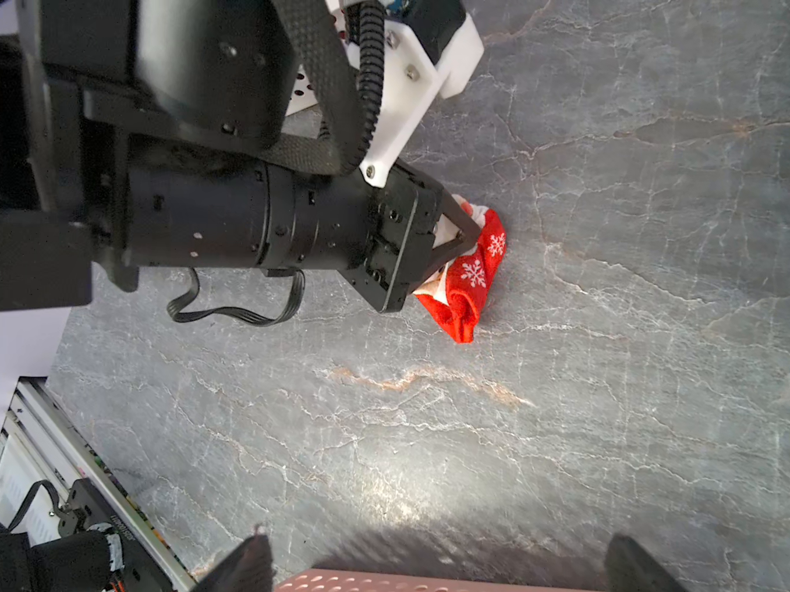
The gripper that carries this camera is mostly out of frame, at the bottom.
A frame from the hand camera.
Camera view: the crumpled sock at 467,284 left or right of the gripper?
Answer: right
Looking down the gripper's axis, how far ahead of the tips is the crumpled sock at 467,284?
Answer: 172 mm
